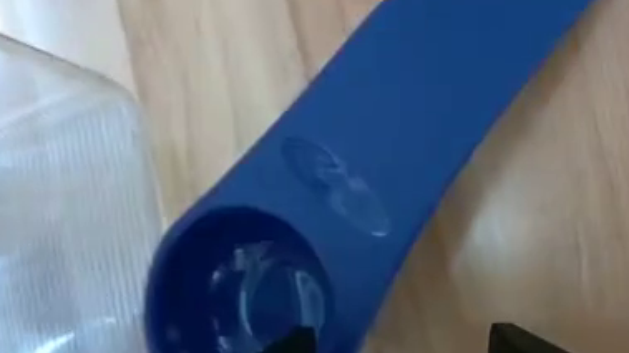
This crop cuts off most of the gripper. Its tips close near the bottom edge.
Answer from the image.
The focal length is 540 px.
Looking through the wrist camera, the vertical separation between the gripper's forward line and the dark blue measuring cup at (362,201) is 1.2 in up.
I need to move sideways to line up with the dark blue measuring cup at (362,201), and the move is 0.3 in left.
